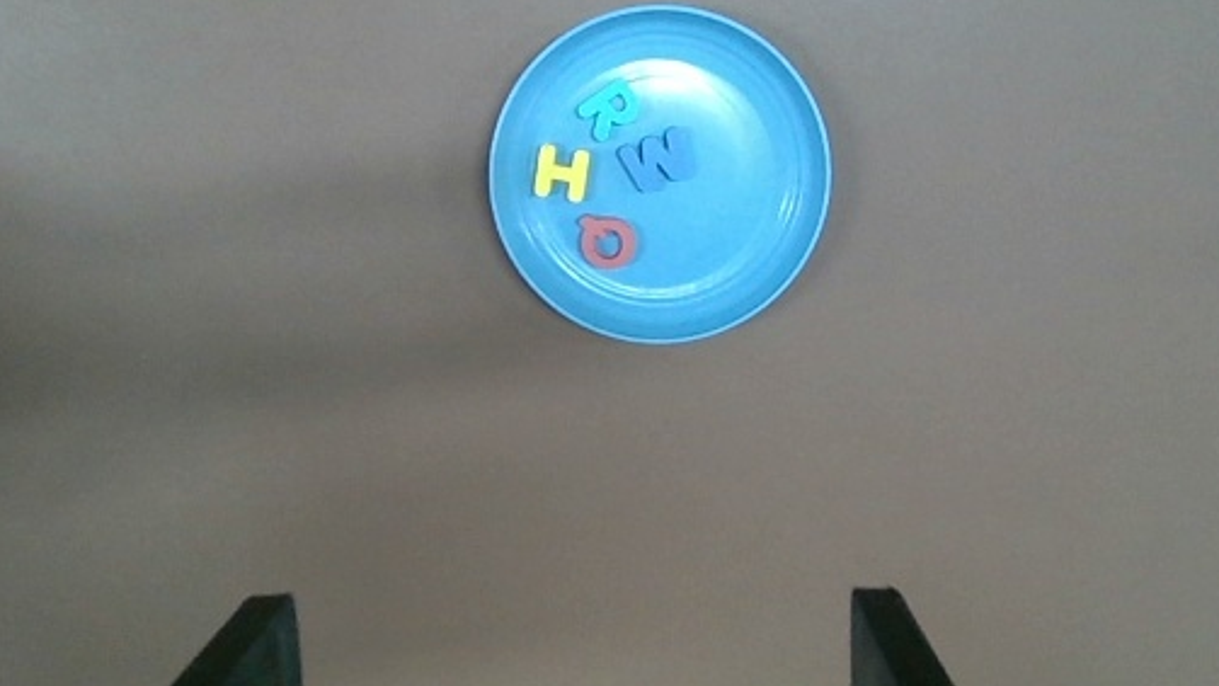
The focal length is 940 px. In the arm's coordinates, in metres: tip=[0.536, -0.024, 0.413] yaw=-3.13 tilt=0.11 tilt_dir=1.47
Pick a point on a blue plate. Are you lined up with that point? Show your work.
Blue plate: pixel (660, 151)
Spot straight below the gripper: (623, 207)
Error right in the picture ≈ 0.021 m
Error up in the picture ≈ 0.034 m
Picture right, in the arm's axes = (cos(yaw), sin(yaw)) = (cos(-3.13), sin(-3.13)) = (-1.000, -0.012)
Picture up, in the arm's axes = (-sin(yaw), cos(yaw)) = (0.012, -1.000)
Move = error right · picture right + error up · picture up = 0.021 · (-1.000, -0.012) + 0.034 · (0.012, -1.000) = (-0.021, -0.034) m
Target = tip + move = (0.536, -0.024) + (-0.021, -0.034) = (0.515, -0.058) m
Distance to move = √((-0.021)² + (-0.034)²) = 0.040 m
Lined up (within 0.02 m)? 0.040 ≥ 0.02, so no
